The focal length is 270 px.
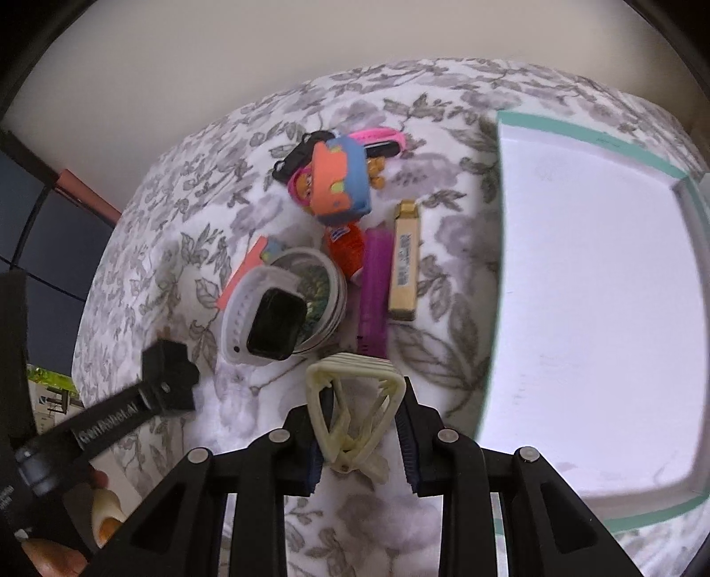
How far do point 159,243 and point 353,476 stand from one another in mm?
377

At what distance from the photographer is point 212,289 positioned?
0.786ft

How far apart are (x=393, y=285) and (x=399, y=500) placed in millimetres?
130

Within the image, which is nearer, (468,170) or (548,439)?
(548,439)

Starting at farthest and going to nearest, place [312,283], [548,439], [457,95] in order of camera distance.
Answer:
[457,95]
[312,283]
[548,439]

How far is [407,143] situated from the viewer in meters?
0.217

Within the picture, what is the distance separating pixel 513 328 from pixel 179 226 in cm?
40.4

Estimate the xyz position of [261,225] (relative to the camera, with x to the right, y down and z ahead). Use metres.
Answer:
(-0.096, -0.085, 0.243)

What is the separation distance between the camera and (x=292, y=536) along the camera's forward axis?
143 mm

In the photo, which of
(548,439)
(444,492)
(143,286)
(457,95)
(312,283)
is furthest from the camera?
(143,286)

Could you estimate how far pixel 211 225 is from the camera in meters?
0.275

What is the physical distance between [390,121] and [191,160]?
1.348ft

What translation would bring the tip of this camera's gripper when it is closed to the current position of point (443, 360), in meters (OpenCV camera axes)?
(0.048, -0.009, 0.025)

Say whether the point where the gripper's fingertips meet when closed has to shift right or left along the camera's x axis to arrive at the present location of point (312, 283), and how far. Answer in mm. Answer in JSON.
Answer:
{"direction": "left", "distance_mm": 31}

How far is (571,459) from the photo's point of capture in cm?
10.5

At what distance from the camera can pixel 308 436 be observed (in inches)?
3.17

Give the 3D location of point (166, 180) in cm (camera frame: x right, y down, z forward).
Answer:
(-41.2, -28.1, 42.3)

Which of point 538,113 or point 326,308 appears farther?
point 538,113

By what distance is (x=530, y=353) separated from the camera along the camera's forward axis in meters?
0.134

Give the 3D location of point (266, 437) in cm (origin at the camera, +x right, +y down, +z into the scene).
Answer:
(-2.9, 3.9, 7.6)

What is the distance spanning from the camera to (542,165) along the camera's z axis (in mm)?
164

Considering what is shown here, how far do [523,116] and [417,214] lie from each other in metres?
0.144

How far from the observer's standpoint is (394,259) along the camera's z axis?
0.162 m

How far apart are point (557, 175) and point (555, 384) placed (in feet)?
0.538

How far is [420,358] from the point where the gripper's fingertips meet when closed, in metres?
0.047

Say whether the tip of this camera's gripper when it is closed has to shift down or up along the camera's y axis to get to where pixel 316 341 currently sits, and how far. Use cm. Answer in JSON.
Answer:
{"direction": "up", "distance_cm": 2.0}
